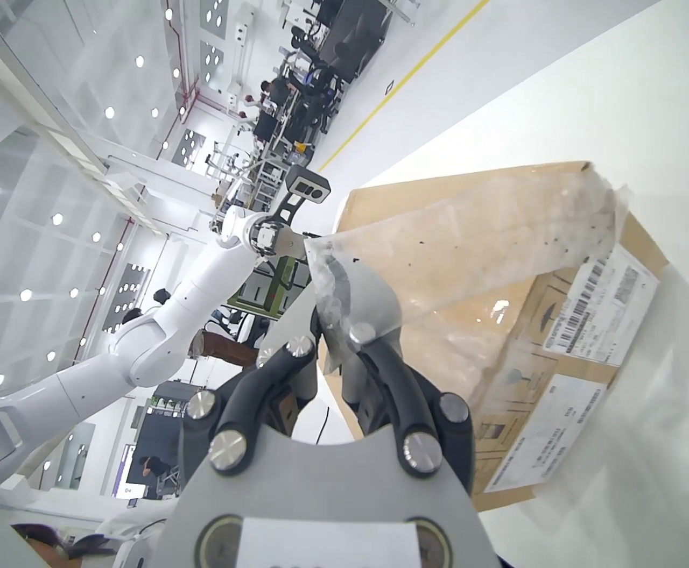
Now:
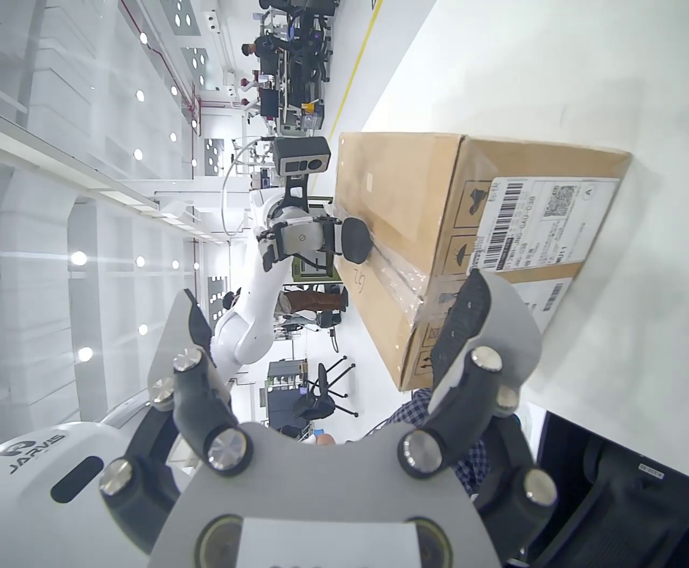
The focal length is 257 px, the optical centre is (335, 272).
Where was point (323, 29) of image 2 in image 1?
[337, 90]
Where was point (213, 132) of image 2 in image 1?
[199, 127]
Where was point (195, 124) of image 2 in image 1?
[183, 111]
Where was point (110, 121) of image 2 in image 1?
[96, 70]
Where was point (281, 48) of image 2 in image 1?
[295, 86]
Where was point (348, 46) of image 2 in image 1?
[355, 112]
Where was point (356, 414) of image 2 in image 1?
hidden
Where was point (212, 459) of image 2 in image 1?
on the gripper
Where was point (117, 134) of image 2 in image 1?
[96, 85]
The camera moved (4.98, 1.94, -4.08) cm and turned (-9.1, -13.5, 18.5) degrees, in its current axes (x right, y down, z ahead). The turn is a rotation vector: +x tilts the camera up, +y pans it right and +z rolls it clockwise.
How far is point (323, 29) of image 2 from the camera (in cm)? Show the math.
In image 1: (337, 90)
Lens distortion: too large to triangulate
Estimated depth ≈ 360.2 cm
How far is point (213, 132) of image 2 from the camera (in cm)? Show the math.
In image 1: (199, 127)
Lens distortion: small
Corrected for the turn = (199, 127) rotated by (9.1, 13.5, -18.5) degrees = (217, 131)
Disparity in x = 217 − 213 = 4 px, too small to triangulate
Estimated depth ≈ 591.0 cm
